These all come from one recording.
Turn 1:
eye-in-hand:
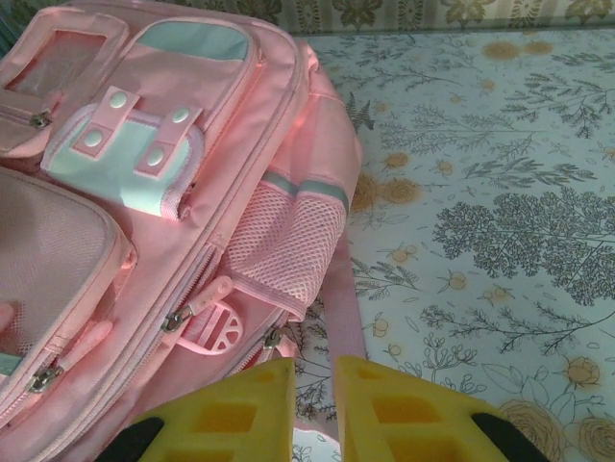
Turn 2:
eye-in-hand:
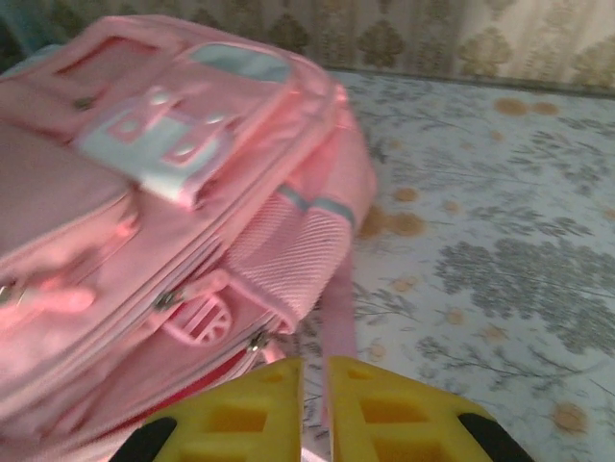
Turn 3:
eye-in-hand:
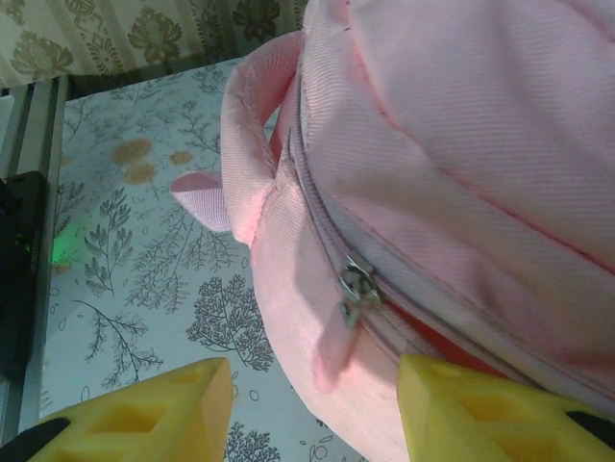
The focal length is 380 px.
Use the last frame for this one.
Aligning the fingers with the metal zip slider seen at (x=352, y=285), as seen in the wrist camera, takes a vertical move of 0.7 inches up.
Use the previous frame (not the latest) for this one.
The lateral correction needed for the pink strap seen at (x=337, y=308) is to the right.
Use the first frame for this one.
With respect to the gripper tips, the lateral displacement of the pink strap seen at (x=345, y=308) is 1.1 inches right.
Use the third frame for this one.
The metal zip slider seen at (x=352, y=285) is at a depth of 3.8 inches.
